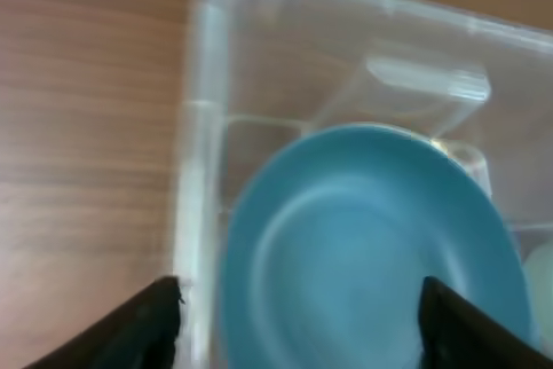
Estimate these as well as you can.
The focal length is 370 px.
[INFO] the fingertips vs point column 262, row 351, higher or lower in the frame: higher
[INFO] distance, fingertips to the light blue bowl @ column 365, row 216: 16.9 centimetres
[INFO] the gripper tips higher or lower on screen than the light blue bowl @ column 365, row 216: lower
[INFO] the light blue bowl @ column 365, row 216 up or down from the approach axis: down
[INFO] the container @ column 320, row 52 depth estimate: 21.1 centimetres
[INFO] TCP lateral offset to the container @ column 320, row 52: right by 1.0 centimetres
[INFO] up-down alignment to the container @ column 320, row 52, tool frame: up by 3.6 centimetres
